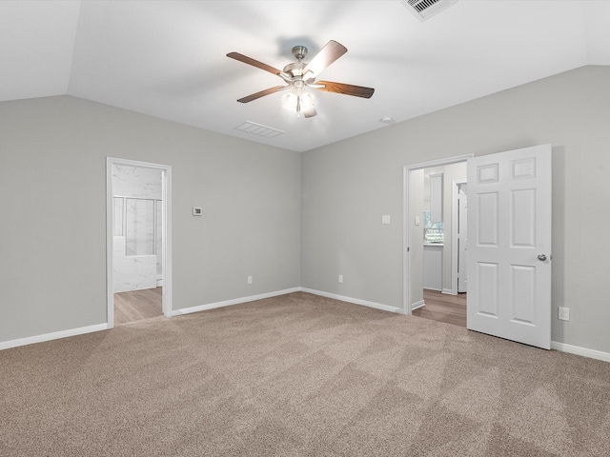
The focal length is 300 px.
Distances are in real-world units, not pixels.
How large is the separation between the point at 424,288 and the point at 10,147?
21.4 feet

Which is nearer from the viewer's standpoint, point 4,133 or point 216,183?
point 4,133

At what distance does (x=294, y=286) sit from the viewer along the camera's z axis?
5637 millimetres

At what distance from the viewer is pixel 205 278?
4465 millimetres

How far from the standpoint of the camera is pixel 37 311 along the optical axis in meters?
3.17

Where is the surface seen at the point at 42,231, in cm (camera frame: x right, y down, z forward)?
(-278, 4, 321)

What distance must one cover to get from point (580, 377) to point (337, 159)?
3.89 m

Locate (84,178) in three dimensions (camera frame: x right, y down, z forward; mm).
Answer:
(-2524, -572, 3463)

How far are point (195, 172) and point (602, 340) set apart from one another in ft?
16.1

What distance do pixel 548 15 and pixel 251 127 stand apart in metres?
3.33

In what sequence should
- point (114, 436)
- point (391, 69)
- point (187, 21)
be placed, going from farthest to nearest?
point (391, 69)
point (187, 21)
point (114, 436)

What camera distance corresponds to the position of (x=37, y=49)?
233 cm

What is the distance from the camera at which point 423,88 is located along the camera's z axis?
3.16 meters

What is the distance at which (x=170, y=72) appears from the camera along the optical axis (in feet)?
9.28

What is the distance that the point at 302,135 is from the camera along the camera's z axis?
473 centimetres

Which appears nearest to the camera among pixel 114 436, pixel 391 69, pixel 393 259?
pixel 114 436

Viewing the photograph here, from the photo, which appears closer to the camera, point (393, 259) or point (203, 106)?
point (203, 106)

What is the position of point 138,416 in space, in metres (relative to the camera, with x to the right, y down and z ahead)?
(-1.04, 1.18, 1.90)

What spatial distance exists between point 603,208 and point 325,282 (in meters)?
3.62

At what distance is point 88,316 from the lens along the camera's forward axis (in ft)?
11.4

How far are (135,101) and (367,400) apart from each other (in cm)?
384

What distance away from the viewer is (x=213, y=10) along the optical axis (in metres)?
2.02

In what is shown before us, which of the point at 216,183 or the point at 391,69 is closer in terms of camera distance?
the point at 391,69
